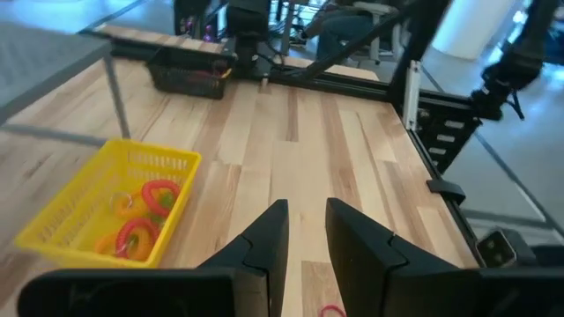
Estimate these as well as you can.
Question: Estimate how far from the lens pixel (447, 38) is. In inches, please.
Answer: About 153.8 in

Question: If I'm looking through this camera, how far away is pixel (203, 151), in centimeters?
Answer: About 44.0 cm

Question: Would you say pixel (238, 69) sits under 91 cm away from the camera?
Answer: Yes

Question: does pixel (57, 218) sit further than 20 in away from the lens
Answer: No

